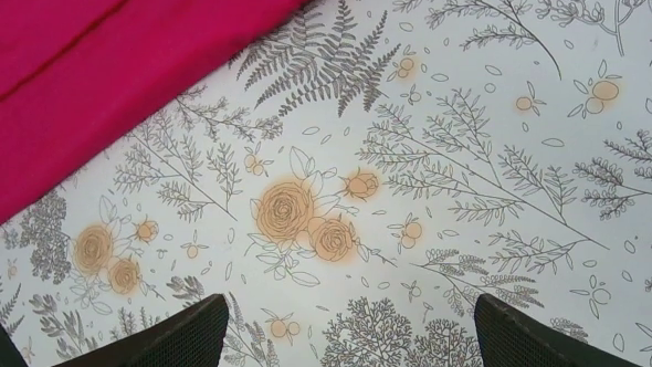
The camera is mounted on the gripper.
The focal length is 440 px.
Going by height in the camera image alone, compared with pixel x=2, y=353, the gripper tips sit higher.
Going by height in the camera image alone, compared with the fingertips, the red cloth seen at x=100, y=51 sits higher.
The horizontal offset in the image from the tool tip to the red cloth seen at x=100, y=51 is 21.7 centimeters left.
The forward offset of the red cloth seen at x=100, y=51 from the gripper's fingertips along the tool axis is 28.3 centimeters.
